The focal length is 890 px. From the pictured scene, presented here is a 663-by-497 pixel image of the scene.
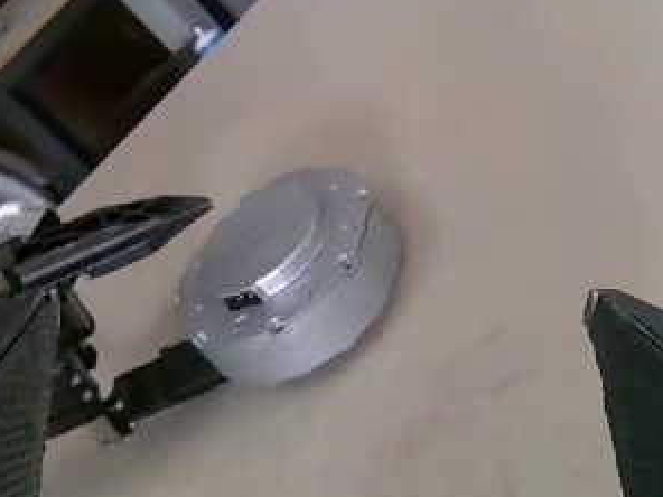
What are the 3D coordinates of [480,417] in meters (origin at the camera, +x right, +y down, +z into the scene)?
(0.044, 0.050, 0.275)

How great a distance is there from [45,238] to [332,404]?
0.14 m

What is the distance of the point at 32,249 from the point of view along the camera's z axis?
0.35 metres

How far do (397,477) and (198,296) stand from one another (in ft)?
0.37

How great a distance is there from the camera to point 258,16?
0.71m

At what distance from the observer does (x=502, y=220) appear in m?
0.33

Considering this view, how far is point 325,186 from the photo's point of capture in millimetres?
357

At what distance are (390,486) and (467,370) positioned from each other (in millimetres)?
44

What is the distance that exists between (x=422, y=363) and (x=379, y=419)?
2.4cm

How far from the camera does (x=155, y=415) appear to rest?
393mm

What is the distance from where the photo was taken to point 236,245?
35.8 cm

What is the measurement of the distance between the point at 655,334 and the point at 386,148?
326 millimetres

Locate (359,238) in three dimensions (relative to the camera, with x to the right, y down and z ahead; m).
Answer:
(0.010, -0.004, 0.329)

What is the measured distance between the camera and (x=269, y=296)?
0.33m

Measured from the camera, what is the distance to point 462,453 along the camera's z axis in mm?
270

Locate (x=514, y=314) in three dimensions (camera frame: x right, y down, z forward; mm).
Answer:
(58, 21, 295)

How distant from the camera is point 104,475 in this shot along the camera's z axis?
386 millimetres

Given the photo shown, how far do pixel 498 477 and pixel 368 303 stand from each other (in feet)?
0.30
